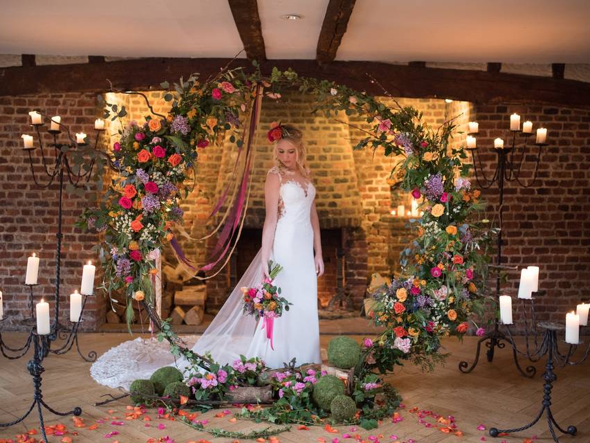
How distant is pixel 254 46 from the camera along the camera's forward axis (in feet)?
17.0

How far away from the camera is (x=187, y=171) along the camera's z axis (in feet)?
14.0

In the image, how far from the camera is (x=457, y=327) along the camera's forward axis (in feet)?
13.9

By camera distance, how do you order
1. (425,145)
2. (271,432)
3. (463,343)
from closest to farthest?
(271,432)
(425,145)
(463,343)

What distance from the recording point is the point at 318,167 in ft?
24.2

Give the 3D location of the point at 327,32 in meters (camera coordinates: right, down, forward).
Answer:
(0.25, -1.45, 4.67)

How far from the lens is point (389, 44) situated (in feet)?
17.5

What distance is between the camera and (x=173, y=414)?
154 inches

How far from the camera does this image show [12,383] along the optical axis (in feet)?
15.0

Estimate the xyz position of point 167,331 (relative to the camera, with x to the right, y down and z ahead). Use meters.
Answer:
(-0.85, 0.73, 4.06)

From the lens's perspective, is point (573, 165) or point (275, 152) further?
point (573, 165)

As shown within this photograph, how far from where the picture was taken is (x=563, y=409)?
4.14 metres

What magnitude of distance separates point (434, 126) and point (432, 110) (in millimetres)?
208

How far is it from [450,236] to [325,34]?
185 centimetres

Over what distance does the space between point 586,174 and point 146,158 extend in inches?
181

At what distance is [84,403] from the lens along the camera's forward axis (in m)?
4.14

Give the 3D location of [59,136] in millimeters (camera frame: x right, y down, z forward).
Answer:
(-2339, -850, 6076)

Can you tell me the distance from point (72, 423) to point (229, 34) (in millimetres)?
3176

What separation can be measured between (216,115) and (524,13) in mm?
2322

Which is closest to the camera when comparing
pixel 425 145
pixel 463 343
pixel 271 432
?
pixel 271 432

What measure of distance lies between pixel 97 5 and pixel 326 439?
3.30m

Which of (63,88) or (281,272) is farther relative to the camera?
(63,88)
